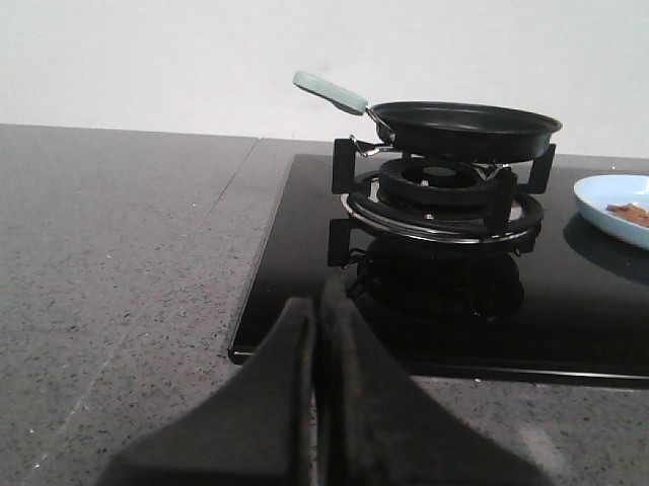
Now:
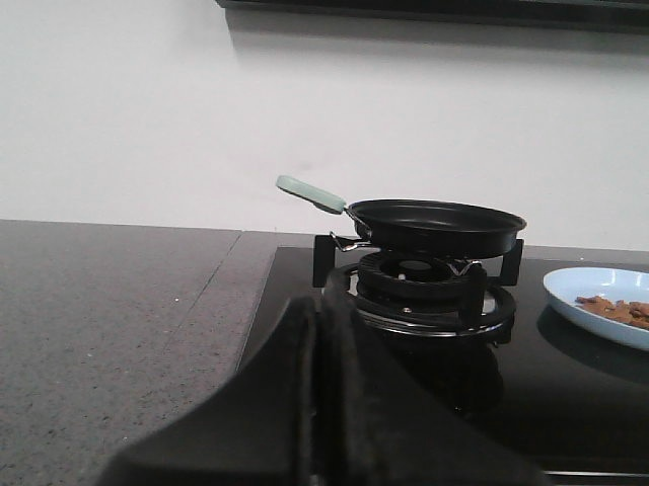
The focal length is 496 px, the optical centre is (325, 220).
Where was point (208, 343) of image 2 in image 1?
[226, 247]
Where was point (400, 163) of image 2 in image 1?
[425, 64]
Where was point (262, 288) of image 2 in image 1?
[279, 194]
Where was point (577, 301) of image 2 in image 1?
[608, 209]
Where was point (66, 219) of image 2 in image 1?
[79, 124]
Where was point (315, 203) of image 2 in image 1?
[335, 102]
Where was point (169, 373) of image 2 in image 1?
[189, 274]
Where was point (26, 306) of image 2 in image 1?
[44, 208]
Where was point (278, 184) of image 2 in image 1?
[295, 81]
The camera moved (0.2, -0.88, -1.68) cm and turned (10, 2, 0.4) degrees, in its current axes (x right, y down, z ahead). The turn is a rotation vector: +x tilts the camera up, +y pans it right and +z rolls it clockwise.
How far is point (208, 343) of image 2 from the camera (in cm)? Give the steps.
In image 1: (226, 247)
Lens distortion: small
With the camera's turn undone = (226, 247) rotated by (-10, -2, -0.4) degrees = (206, 337)
Shift in y = 337 - 343 = -6 px, too small to triangulate
Estimated depth ≈ 39.0 cm
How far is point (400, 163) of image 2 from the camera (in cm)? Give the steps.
In image 1: (425, 64)
Lens distortion: small
With the camera's turn undone = (425, 64) rotated by (-10, -2, -0.4) degrees = (403, 155)
Shift in y = 155 - 163 = -8 px, too small to triangulate
Estimated depth ≈ 73.9 cm
